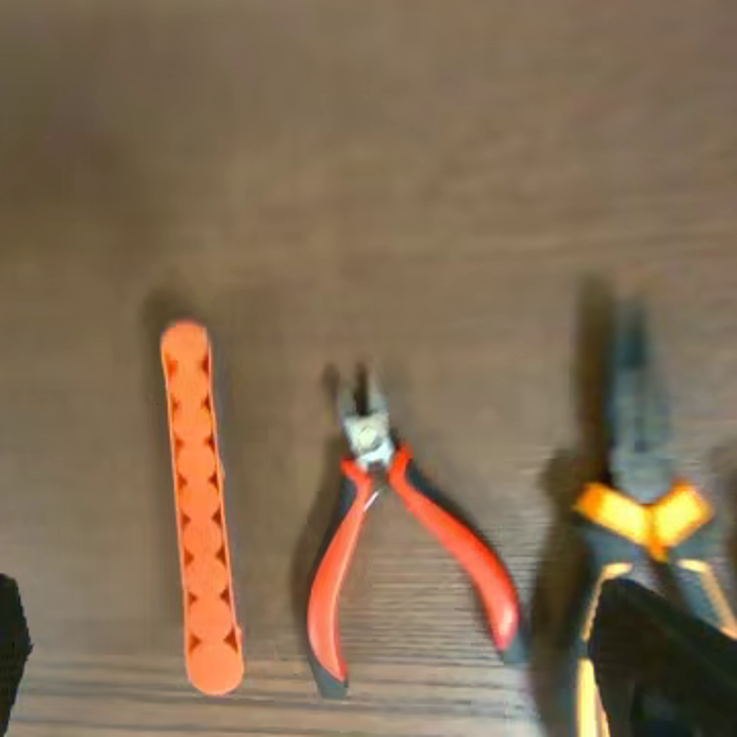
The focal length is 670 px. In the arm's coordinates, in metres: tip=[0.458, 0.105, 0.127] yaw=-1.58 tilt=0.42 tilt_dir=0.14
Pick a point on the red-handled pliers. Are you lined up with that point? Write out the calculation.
Red-handled pliers: at (381, 463)
Going straight down, the gripper lands at: (329, 462)
Gap right in the picture ≈ 0.018 m
Gap up in the picture ≈ 0.000 m
Picture right, in the arm's axes = (cos(yaw), sin(yaw)) = (cos(-1.58), sin(-1.58)) = (-0.009, -1.000)
Picture up, in the arm's axes = (-sin(yaw), cos(yaw)) = (1.000, -0.009)
Move = gap right * picture right + gap up * picture up = 0.018 * (-0.009, -1.000) + 0.000 * (1.000, -0.009) = (0.000, -0.018) m
Goal = tip + move = (0.458, 0.105) + (0.000, -0.018) = (0.458, 0.087) m
Distance to move = sqrt(0.000^2 + (-0.018)^2) = 0.018 m
Lined up (within 0.02 m)? 0.018 < 0.02, so yes
